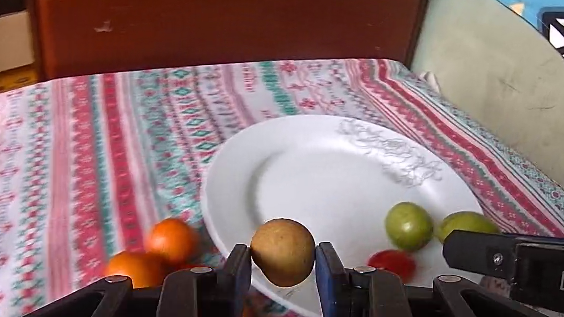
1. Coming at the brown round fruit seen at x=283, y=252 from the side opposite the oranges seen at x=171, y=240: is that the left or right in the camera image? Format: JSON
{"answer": "right"}
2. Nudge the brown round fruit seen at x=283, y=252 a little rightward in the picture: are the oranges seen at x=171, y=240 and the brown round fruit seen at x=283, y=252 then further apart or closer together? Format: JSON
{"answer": "further apart"}
